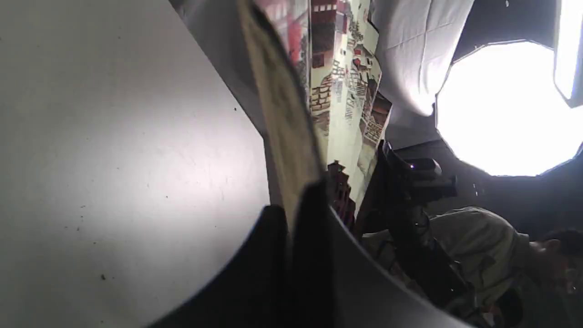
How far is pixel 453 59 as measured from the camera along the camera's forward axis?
8.286 ft

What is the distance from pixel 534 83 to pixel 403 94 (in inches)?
29.33

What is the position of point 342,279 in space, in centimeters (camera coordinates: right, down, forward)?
(1.1, 2.6, 7.8)

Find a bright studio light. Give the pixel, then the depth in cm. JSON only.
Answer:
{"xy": [500, 109], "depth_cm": 238.2}

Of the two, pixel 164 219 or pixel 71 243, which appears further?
pixel 164 219

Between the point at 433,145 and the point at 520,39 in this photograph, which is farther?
the point at 433,145

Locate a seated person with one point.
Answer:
(478,246)

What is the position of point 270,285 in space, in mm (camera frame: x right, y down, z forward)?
(-3, 27, 77)

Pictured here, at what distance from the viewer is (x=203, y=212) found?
1.501ft

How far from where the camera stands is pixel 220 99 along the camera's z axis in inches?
24.03

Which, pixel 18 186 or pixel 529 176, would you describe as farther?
pixel 529 176

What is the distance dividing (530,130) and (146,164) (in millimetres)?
2468

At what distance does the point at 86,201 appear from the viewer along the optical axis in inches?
10.60

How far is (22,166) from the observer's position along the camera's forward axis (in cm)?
22.3

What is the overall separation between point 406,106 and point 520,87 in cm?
63.8

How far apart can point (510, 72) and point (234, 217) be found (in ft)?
7.65

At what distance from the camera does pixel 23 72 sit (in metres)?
0.24

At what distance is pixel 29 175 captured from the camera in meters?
0.23

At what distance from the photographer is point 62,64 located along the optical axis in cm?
27.3

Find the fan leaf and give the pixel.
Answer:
[336, 77]
